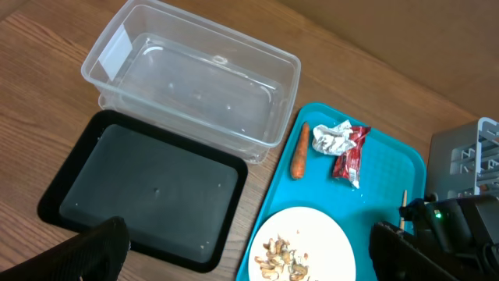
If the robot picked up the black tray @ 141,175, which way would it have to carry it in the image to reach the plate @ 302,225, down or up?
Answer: Down
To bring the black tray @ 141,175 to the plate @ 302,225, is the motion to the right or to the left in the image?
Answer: Right
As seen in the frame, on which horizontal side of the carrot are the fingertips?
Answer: Left
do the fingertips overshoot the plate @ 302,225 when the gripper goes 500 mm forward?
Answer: Yep
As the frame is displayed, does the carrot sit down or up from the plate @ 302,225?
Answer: Up
